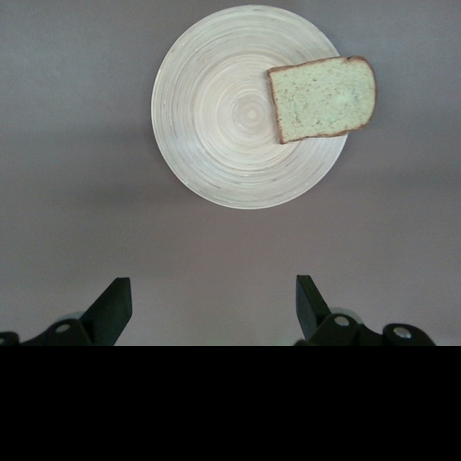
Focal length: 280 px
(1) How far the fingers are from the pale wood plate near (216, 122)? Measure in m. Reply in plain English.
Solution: 0.327 meters from the fingertips.
